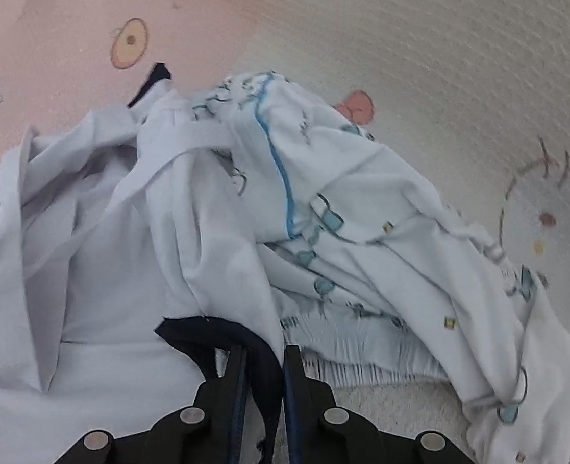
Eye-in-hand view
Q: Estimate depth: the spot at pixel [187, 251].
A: around 12.4 cm
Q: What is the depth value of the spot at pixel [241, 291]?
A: around 11.8 cm
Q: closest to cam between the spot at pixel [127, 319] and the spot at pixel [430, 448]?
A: the spot at pixel [430, 448]
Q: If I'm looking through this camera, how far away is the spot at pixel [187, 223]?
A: around 12.6 cm
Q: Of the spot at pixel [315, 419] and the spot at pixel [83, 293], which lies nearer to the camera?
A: the spot at pixel [315, 419]
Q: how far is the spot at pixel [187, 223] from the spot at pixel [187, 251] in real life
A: around 1.2 cm
